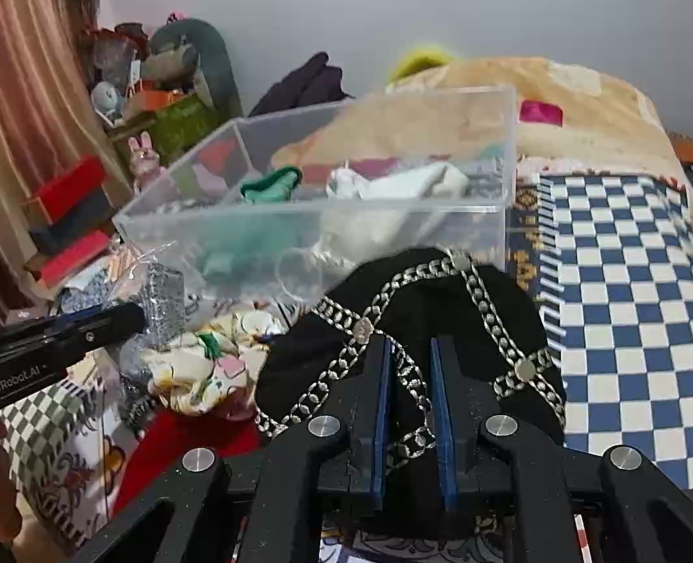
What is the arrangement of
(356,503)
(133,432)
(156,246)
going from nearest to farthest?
1. (356,503)
2. (133,432)
3. (156,246)

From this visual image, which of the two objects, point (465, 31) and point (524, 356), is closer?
point (524, 356)

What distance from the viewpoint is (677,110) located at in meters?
1.118

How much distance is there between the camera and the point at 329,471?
7.3 centimetres

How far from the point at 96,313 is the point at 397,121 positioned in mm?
252

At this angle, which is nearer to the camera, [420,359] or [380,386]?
[380,386]

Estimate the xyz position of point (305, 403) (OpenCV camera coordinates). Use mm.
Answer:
(-15, 42, 136)

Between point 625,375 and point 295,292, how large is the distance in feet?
0.604

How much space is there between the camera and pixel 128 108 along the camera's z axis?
1.398 meters

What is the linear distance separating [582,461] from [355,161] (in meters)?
0.305

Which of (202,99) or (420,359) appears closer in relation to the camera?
(420,359)

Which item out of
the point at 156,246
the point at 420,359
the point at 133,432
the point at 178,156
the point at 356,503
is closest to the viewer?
the point at 356,503

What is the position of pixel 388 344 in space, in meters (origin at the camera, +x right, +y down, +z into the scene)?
(0.012, 0.018, 0.117)

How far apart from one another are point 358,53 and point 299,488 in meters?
1.709

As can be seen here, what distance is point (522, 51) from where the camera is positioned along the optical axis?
4.088 feet

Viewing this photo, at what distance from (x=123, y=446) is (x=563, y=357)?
245 mm

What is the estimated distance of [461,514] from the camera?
0.216ft

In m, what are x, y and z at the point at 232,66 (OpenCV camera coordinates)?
(-0.573, -0.995, 1.672)

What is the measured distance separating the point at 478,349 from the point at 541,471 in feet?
0.214

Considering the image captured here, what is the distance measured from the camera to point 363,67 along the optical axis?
1.508 metres

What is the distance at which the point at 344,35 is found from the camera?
143.6 centimetres

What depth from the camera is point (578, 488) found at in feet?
0.198

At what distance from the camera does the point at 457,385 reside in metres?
0.092
